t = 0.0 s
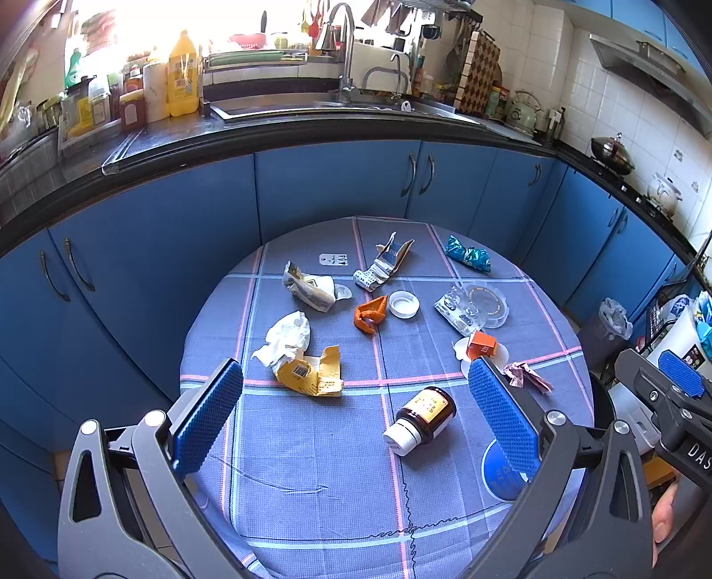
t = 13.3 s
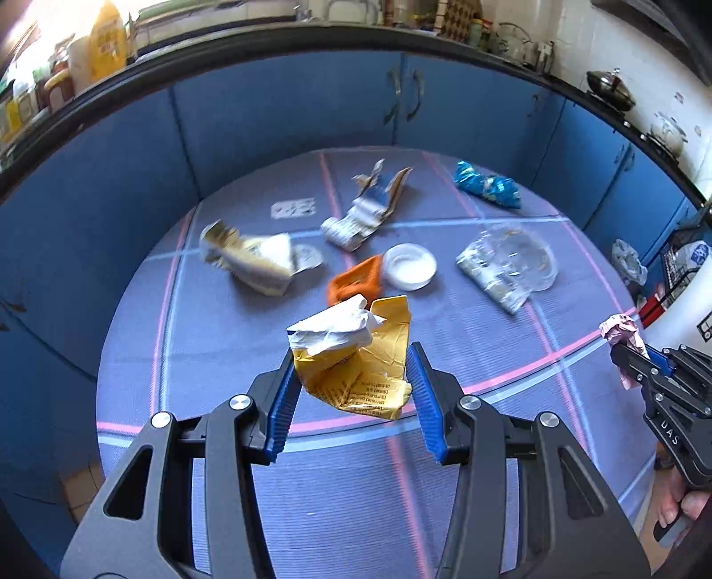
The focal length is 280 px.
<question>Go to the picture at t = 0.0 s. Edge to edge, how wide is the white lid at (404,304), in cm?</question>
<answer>4</answer>
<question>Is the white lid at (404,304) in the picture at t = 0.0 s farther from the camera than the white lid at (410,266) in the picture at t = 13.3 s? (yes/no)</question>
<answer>yes</answer>
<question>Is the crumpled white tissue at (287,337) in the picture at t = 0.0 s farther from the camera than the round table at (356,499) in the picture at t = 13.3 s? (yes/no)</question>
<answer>yes</answer>
